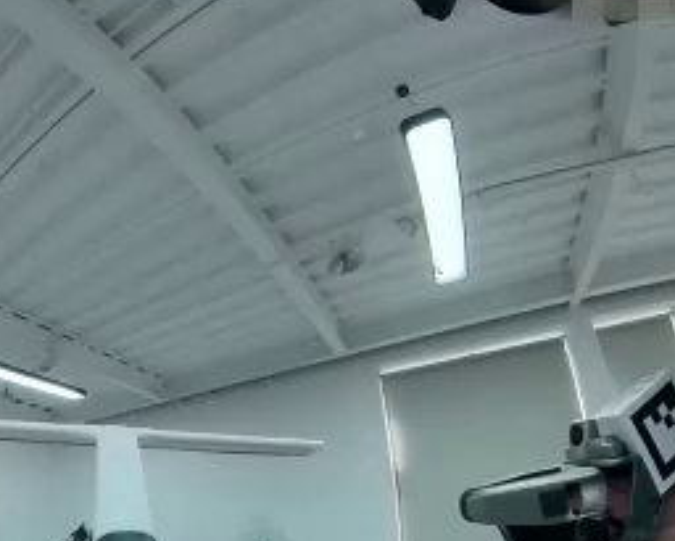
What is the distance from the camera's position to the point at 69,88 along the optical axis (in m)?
1.445

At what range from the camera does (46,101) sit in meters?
1.436

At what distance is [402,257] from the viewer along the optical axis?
3054 millimetres

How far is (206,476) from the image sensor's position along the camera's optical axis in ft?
11.378

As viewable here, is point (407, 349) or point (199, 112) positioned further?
point (407, 349)

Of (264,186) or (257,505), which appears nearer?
(264,186)

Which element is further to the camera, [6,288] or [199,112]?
[6,288]

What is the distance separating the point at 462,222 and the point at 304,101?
36.82 inches

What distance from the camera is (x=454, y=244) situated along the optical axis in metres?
2.365

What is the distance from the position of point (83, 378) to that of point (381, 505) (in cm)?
330.6

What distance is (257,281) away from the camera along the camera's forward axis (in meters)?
2.926

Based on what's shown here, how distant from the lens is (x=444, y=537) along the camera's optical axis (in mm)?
2964

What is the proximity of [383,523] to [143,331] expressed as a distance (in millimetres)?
2618

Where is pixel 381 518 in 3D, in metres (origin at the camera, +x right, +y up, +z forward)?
(0.510, -1.948, 3.059)

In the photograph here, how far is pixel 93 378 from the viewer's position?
3.684 meters

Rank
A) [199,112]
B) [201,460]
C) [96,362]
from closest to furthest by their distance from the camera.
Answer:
[199,112] < [96,362] < [201,460]

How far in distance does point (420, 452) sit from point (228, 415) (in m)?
1.872

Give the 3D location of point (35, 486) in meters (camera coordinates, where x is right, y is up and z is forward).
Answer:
(-3.642, -2.570, 3.466)

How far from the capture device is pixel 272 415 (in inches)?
146.32

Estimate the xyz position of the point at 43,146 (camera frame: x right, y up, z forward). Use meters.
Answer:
(-1.236, 0.684, 1.579)

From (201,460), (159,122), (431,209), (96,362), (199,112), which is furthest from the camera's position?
(201,460)

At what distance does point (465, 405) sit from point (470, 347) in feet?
1.681

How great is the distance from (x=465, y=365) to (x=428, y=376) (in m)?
0.335
